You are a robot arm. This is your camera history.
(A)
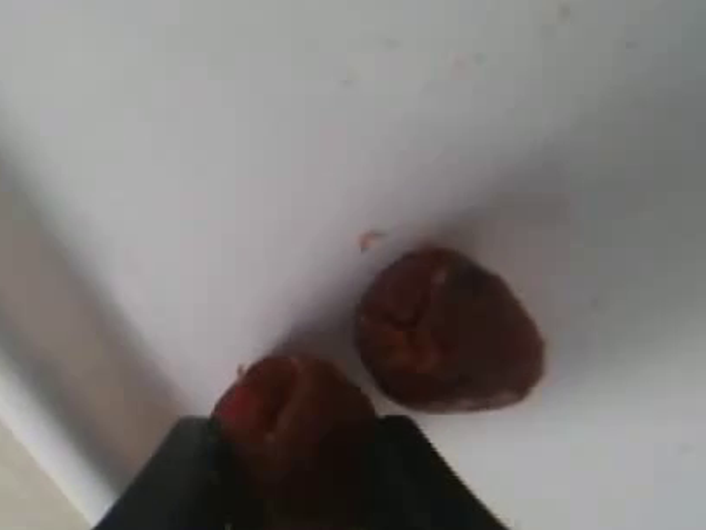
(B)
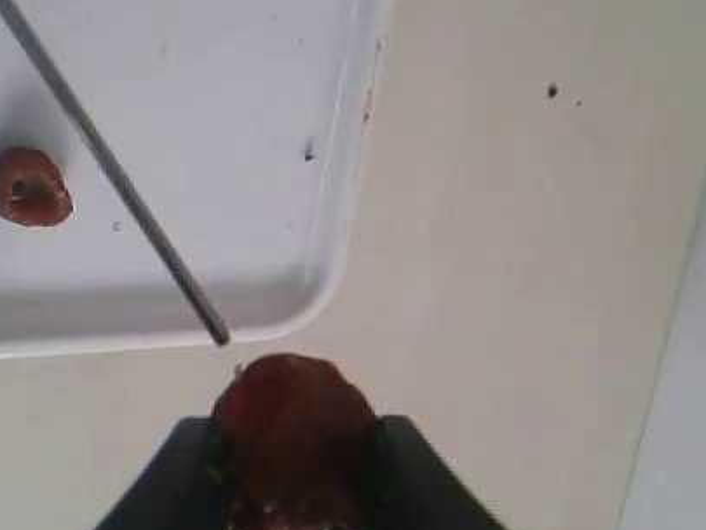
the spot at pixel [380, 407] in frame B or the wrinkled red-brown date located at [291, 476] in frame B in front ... The wrinkled red-brown date located at [291, 476] in frame B
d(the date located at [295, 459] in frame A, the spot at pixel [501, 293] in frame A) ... 0.035 metres
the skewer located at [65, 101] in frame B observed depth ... 0.257 metres
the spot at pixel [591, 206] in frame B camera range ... 0.394 metres
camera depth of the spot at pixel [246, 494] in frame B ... 0.114 metres
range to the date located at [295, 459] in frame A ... 0.114 metres
